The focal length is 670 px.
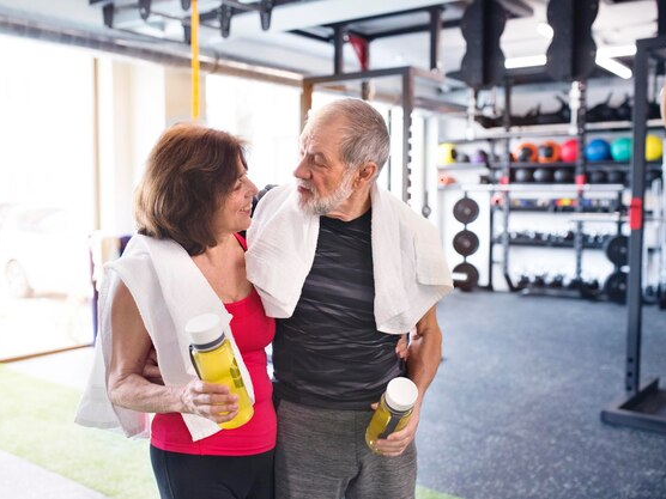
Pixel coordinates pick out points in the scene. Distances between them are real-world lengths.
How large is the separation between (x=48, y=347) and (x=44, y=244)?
826mm

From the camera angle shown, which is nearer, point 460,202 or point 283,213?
point 283,213

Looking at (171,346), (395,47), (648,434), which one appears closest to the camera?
(171,346)

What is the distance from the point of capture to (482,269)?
9.11 meters

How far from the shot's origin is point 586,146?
8.02 metres

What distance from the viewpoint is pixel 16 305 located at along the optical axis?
5254 mm

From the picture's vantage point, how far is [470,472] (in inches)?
118

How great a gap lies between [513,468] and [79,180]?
427 centimetres

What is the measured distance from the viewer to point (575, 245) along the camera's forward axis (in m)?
8.05

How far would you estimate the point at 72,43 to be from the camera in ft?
12.1

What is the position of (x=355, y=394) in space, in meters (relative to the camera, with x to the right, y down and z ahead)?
(0.05, 0.29, 1.37)

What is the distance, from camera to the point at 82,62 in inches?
219

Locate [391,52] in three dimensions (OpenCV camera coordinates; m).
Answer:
(0.63, -2.13, 7.22)

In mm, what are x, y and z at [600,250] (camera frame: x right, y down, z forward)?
(3308, 15, 8291)

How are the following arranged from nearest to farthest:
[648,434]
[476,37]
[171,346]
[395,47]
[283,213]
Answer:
[171,346], [283,213], [648,434], [476,37], [395,47]

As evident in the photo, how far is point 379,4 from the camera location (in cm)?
350

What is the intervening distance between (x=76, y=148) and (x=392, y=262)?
4.89 metres

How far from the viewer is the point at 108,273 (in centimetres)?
117

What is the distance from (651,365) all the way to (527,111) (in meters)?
4.86

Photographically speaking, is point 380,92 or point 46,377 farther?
point 380,92

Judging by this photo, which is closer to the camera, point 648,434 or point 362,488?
point 362,488

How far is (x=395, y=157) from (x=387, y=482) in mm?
3331

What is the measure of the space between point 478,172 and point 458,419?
19.9ft
